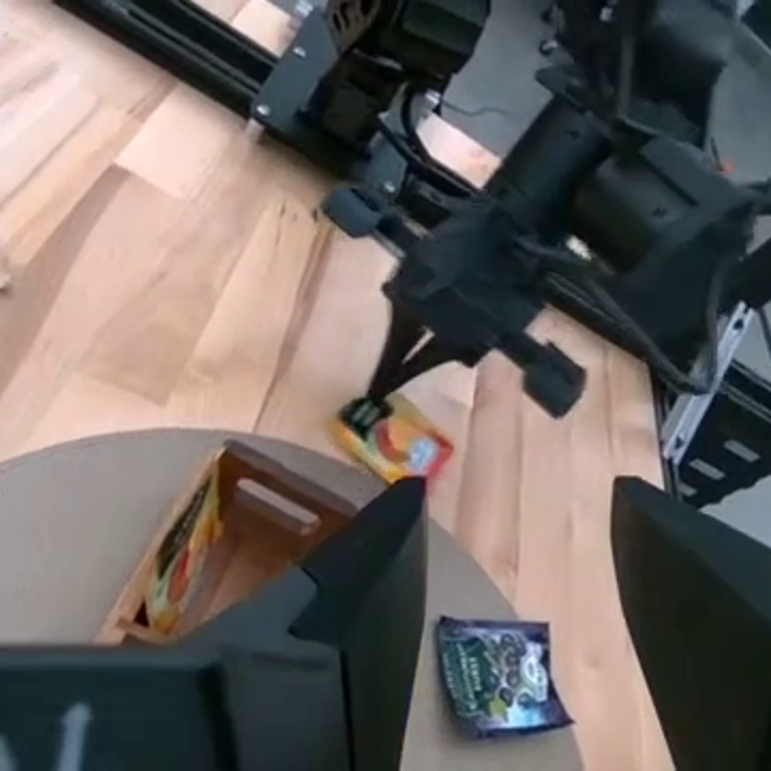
(1) Are the gripper fingertips closer than 60 cm to the dark blue tea packet located at (493,652)? Return a boolean.
Solution: True
